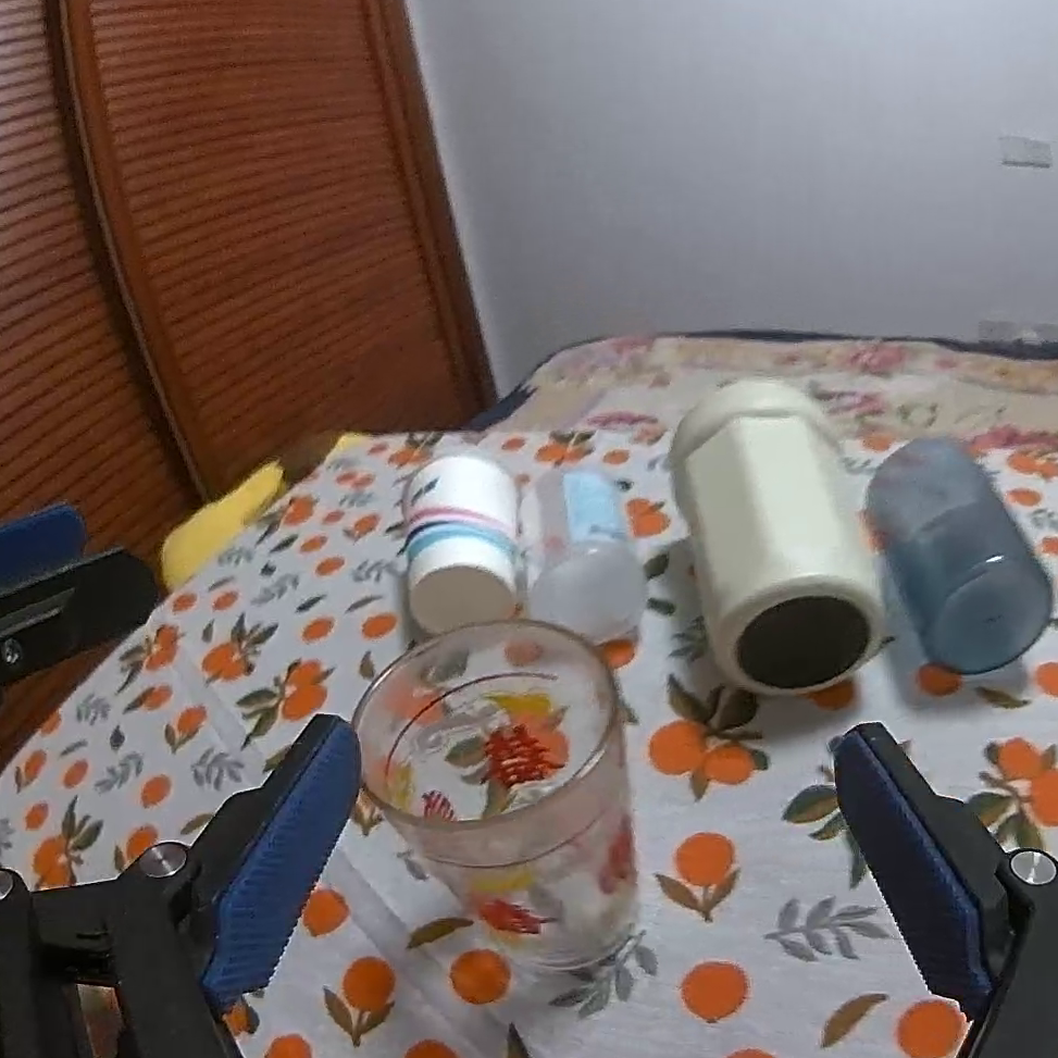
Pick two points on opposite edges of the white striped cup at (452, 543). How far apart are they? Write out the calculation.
Real size ≈ 5.9 cm
Opposite edges: (403, 545), (520, 541)
Size in the image = √((520 − 403)² + (545 − 541)²) = 117 px
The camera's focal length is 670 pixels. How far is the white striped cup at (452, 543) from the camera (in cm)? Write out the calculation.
Depth = focal length × real size / size in the image = 670 × 5.9 / 117 = 33.8 cm
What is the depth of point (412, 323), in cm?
127.6
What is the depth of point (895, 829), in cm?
8.5
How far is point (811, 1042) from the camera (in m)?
0.15
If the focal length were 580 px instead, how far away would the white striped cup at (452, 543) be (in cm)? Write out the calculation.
Depth = focal length × real size / size in the image = 580 × 5.9 / 117 = 29.2 cm
